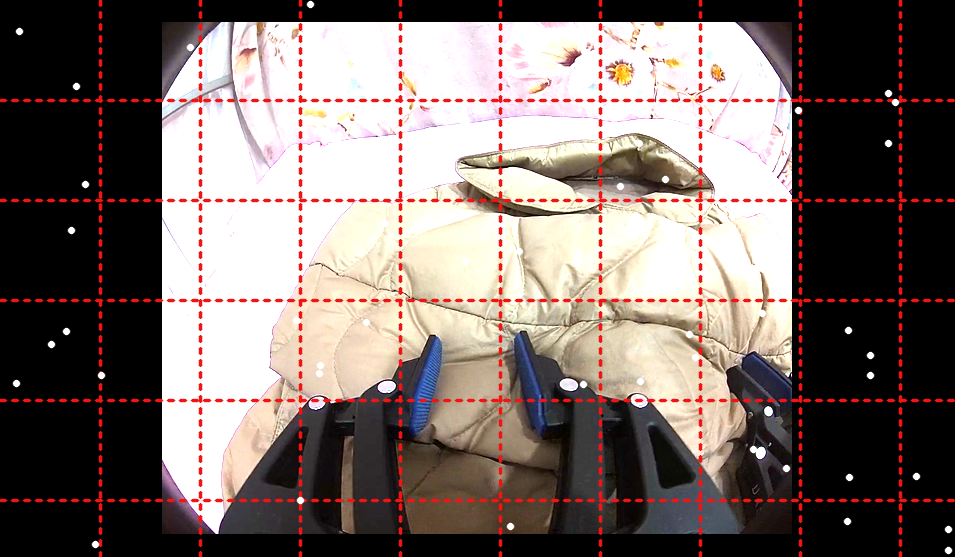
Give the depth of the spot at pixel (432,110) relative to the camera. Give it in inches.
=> 18
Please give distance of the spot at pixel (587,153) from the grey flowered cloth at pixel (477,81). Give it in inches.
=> 14
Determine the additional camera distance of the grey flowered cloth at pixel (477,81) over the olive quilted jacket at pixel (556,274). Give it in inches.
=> 11
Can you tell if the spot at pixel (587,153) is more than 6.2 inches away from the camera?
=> yes
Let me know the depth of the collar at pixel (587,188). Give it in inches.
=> 9
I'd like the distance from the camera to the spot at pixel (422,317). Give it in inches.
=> 5
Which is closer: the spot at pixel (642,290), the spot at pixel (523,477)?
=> spot at pixel (523,477)
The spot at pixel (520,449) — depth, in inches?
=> 3
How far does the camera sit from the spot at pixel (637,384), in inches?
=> 3
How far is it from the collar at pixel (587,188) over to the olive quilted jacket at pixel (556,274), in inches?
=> 6
